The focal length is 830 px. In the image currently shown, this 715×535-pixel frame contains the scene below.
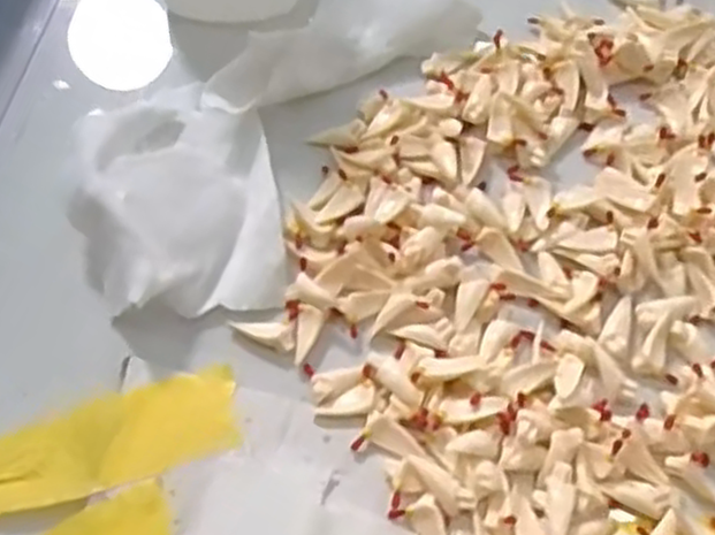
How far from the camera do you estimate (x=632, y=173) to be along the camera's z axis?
221mm

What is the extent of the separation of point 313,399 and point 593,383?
0.210 feet

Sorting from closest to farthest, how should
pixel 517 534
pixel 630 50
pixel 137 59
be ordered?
pixel 517 534, pixel 630 50, pixel 137 59

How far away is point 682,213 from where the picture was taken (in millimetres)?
211

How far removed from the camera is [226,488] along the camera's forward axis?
182 millimetres

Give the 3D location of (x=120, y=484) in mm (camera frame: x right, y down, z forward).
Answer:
(-52, 47, 182)

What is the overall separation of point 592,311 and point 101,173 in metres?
0.123

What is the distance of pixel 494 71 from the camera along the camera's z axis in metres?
0.232

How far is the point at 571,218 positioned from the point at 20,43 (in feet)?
0.545

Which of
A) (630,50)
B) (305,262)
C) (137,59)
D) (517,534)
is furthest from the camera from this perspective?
(137,59)

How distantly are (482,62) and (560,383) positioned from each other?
94 mm

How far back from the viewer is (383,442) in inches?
7.42

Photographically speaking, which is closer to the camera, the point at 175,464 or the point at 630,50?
the point at 175,464

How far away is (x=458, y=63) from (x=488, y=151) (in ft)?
0.099

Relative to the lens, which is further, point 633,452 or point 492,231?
point 492,231

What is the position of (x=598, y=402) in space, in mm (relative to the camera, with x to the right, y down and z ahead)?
(54, 30, 195)

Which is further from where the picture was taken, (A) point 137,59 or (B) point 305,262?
(A) point 137,59

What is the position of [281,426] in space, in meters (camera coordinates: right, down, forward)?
(-0.017, 0.036, 0.191)

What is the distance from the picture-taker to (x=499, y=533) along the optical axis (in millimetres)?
180

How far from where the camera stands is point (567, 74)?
228mm

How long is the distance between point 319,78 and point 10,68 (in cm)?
9.1

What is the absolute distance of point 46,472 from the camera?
0.607 feet

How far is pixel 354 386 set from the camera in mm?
195
